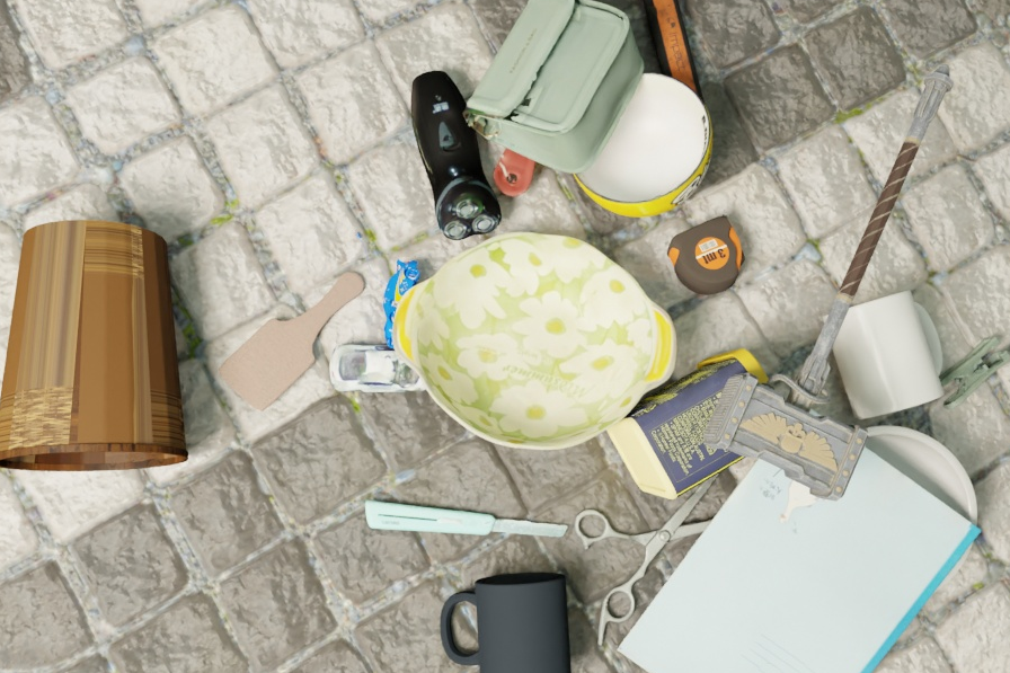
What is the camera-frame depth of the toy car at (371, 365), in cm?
83.5
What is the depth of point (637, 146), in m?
0.818
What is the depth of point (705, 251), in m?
0.856
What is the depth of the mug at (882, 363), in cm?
87.4
